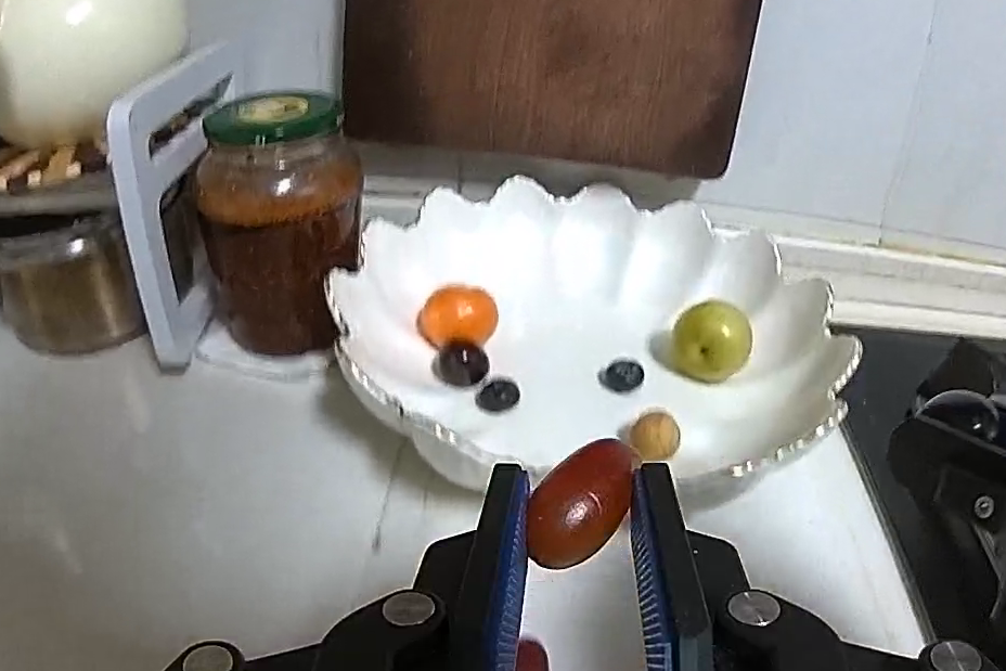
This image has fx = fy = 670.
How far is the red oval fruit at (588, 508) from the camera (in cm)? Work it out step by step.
Actual size ≈ 1.7 cm
Endpoints: (546, 474), (616, 531)
Size in the image = √((616 − 546)² + (531 − 474)²) = 90 px
Depth = focal length × actual size / size in the image = 670 × 1.7 / 90 = 12.7 cm
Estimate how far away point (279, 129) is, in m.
0.31
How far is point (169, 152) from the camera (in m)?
0.32
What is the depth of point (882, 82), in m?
0.44
